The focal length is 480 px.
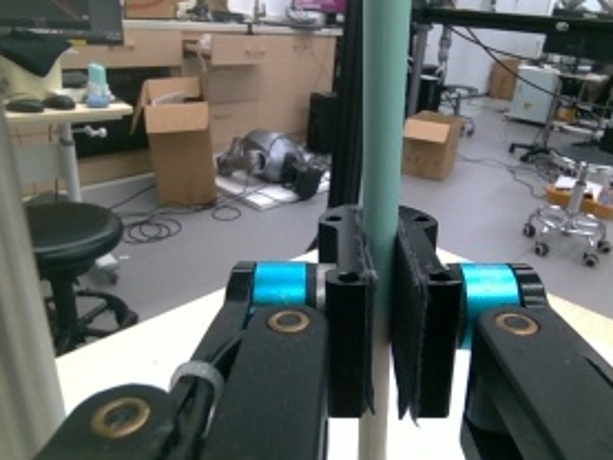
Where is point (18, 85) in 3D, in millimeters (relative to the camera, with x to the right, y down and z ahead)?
(-882, -445, 1495)

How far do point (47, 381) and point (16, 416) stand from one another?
10 millimetres

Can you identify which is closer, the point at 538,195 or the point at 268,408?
the point at 268,408

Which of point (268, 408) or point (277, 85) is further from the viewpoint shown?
point (277, 85)

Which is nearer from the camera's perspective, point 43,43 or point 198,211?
point 43,43

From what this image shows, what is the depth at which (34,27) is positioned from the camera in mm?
1584

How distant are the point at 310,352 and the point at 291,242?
6.822 feet

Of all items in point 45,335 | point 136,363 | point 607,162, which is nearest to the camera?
point 45,335

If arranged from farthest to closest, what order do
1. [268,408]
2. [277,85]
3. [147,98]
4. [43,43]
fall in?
[277,85], [147,98], [43,43], [268,408]

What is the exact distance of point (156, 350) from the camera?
51.2 centimetres

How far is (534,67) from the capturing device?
12.363 ft

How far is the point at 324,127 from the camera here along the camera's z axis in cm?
330.2

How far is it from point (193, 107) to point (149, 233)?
0.60 m

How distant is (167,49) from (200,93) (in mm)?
303

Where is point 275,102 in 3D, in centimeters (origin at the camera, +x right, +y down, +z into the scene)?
(-20.4, -84.9, 320.6)

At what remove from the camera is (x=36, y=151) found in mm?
1815

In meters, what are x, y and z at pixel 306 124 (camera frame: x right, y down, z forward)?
(0.002, -0.765, 3.492)

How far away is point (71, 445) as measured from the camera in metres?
0.05

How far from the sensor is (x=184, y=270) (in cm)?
187.4

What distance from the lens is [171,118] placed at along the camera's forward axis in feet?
7.13

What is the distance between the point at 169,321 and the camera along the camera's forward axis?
1.838 ft

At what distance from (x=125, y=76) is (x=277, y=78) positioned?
984 millimetres
